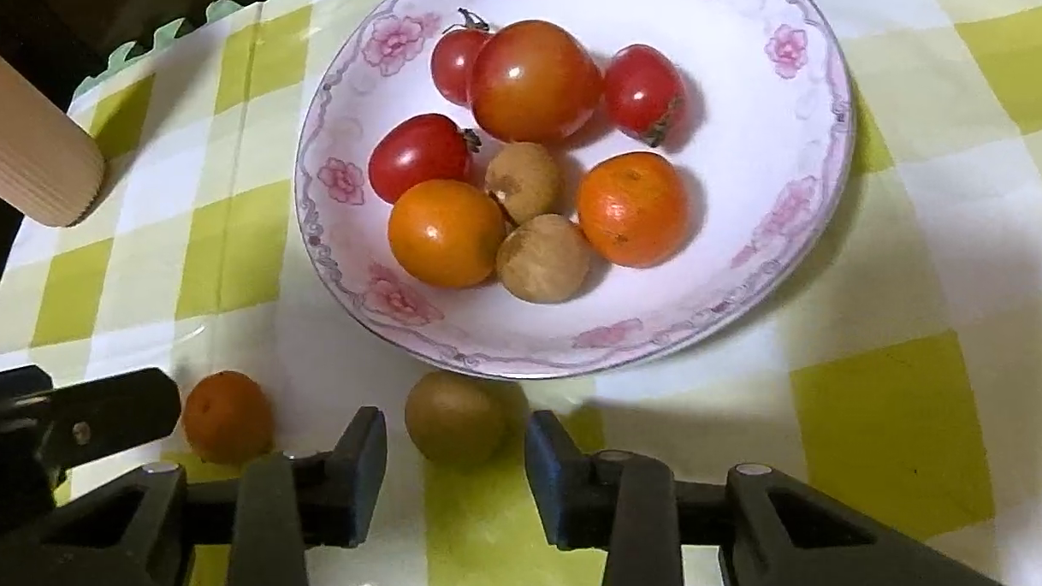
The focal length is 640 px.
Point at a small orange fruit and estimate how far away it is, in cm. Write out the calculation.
Pixel: (630, 202)
Endpoints: (617, 157), (650, 265)
Size in the image = √((650 - 617)² + (265 - 157)²) = 113 px
Physical size ≈ 3.2 cm
Distance from the camera = focal length · physical size / size in the image = 640 · 3.2 / 113 = 18.1 cm
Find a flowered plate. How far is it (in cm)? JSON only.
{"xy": [763, 155], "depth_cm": 17.7}
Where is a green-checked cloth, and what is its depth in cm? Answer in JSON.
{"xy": [939, 368], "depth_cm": 14.2}
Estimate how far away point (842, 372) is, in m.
0.155
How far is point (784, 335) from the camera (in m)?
0.166
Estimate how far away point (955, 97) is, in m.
0.166
